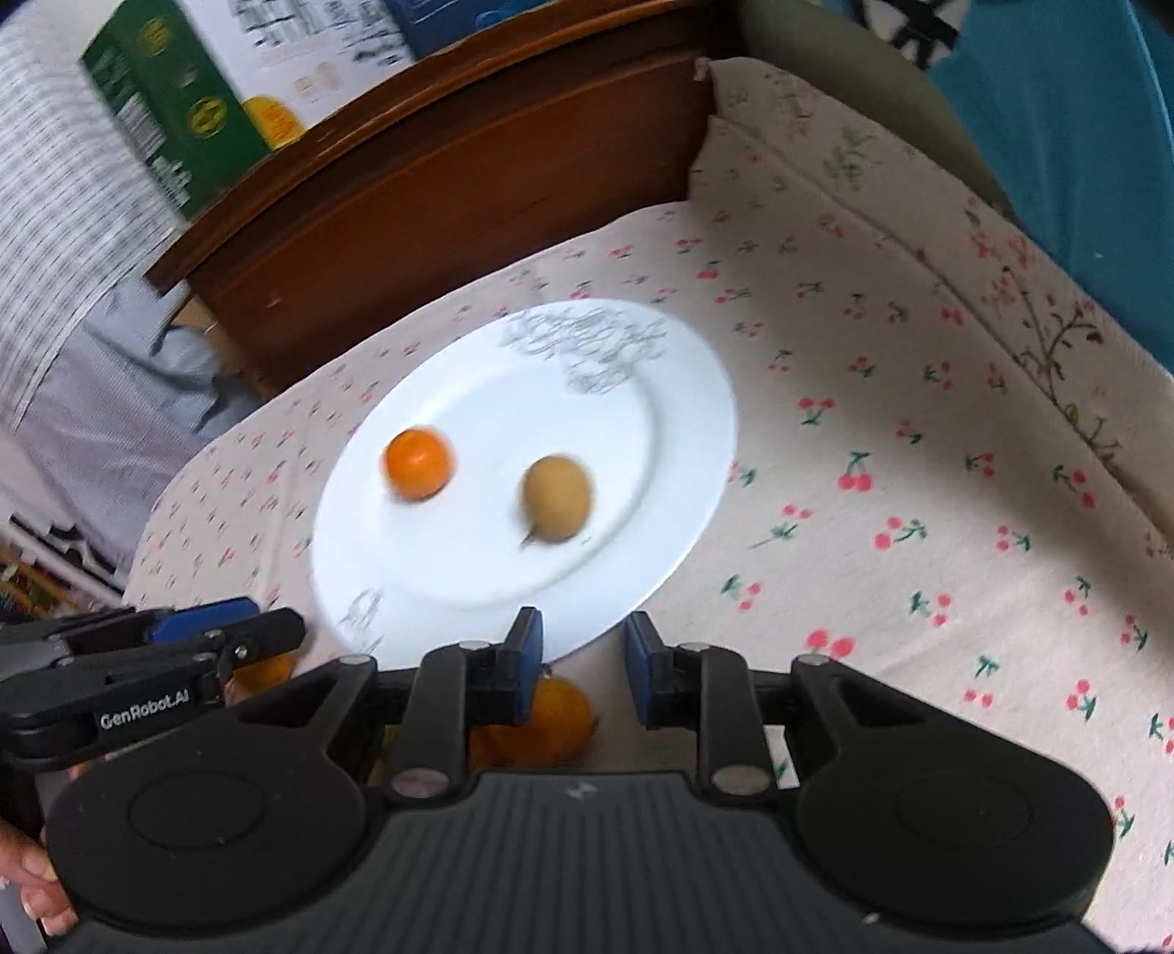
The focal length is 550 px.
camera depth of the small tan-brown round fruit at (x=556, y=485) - 0.196 m
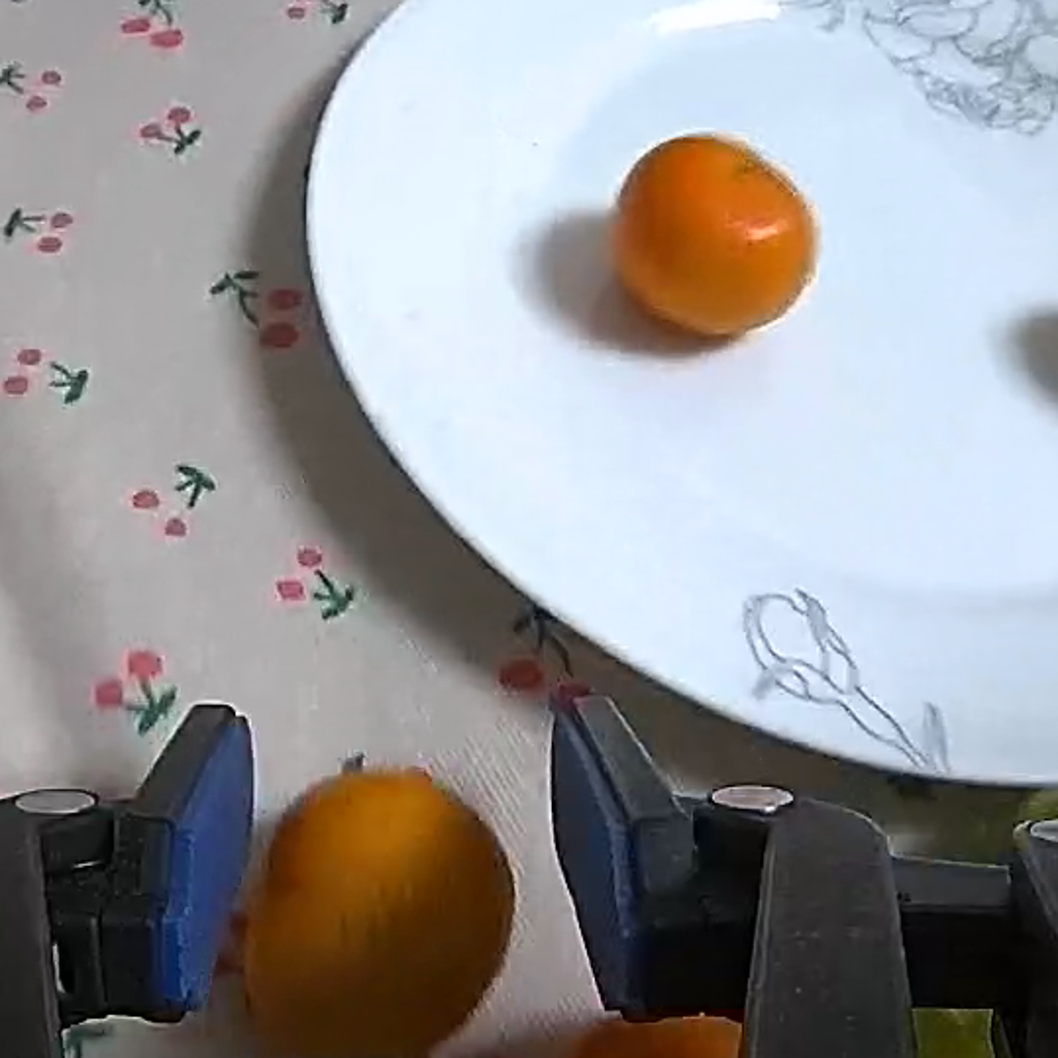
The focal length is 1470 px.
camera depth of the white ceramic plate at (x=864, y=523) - 0.210 m
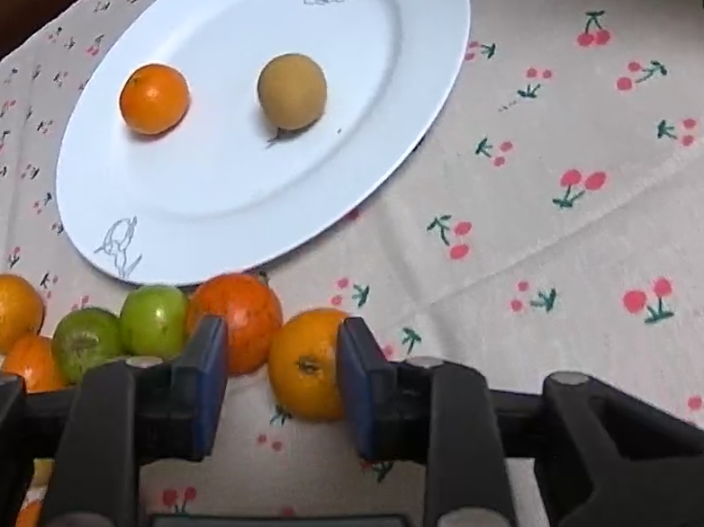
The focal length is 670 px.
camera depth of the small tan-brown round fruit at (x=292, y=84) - 0.246 m
